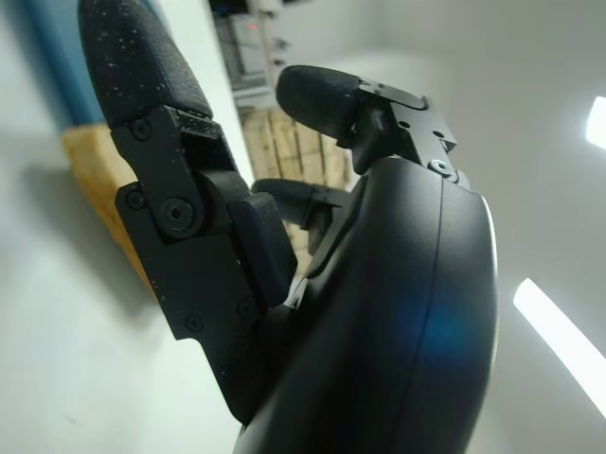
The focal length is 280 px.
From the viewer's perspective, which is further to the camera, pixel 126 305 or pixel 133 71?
pixel 126 305

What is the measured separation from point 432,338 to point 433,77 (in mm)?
4201

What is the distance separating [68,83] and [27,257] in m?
0.086

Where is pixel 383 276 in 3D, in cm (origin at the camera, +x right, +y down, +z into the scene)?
(1.9, 1.2, 6.1)

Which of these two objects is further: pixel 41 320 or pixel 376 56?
pixel 376 56

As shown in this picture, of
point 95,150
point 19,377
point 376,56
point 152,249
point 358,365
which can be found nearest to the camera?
point 358,365

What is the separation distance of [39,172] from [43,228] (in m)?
0.025

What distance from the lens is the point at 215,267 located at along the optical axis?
7.4cm

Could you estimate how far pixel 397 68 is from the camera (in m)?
3.552

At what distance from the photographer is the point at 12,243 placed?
0.106m

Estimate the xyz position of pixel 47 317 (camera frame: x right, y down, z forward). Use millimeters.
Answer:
(-101, 39, 115)

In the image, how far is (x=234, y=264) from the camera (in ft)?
0.240

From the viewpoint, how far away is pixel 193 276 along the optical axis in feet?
0.249

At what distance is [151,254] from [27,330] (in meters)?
0.076

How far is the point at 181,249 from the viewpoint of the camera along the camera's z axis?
0.075 m

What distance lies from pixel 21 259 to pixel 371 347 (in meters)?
0.132

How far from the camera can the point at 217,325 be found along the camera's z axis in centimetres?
7.7

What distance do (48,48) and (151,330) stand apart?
0.540ft

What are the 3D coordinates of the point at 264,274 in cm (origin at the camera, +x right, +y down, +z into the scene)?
(-0.7, 1.4, 7.6)

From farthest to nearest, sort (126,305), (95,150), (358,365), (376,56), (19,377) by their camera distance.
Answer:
(376,56), (126,305), (95,150), (19,377), (358,365)

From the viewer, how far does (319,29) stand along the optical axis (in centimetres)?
347.4

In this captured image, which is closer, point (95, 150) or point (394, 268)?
point (394, 268)

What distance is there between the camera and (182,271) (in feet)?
0.250
